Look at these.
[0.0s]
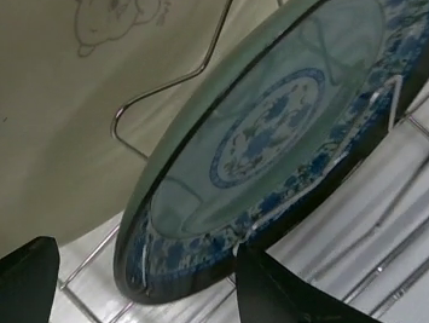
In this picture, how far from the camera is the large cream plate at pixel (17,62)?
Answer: 4.9 inches
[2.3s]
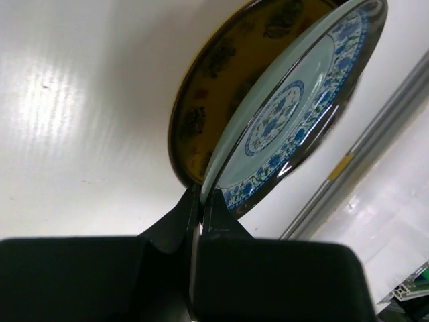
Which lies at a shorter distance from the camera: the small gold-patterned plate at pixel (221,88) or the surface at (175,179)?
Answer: the small gold-patterned plate at pixel (221,88)
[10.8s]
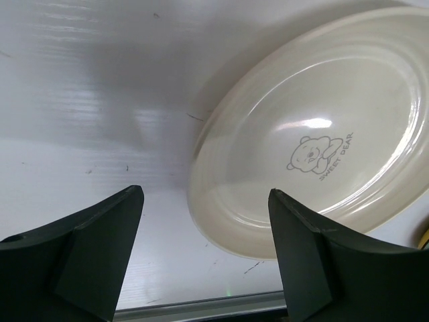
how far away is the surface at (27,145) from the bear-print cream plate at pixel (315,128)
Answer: 7.0 inches
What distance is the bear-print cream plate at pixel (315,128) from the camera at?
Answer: 7.1 inches
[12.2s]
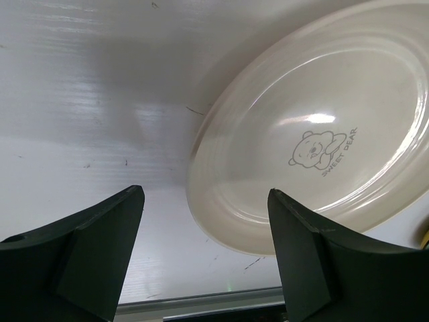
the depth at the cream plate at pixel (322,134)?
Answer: 7.3 inches
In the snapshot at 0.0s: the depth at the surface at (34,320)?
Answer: 4.8 inches
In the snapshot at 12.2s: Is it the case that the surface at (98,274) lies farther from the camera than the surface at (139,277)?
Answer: no
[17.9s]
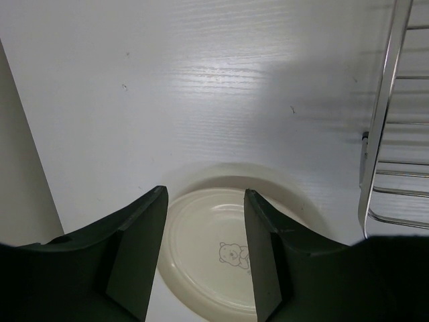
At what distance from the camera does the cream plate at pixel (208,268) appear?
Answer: 13.0 inches
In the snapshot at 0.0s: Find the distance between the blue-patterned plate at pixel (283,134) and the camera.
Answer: 7.2 inches
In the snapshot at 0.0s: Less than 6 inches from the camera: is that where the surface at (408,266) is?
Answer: no
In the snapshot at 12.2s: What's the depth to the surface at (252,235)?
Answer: 9.7 inches
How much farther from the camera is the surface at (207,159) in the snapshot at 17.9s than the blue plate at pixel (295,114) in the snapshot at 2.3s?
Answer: 4.0 inches
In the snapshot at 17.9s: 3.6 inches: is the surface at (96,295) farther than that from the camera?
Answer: no
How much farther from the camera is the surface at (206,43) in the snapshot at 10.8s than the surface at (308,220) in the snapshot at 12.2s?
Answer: 1.5 inches
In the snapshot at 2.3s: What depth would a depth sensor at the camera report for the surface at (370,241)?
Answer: 16.4 inches
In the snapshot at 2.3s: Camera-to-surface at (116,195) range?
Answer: 7.6 inches
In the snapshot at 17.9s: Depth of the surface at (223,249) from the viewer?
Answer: 12.3 inches
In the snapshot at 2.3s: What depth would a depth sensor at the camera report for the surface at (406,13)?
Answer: 7.6 inches
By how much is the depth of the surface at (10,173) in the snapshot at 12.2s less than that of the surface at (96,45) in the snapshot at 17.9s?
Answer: 4.2 inches
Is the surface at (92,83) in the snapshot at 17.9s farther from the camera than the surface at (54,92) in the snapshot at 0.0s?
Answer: yes
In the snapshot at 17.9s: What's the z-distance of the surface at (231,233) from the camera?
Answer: 11.7 inches
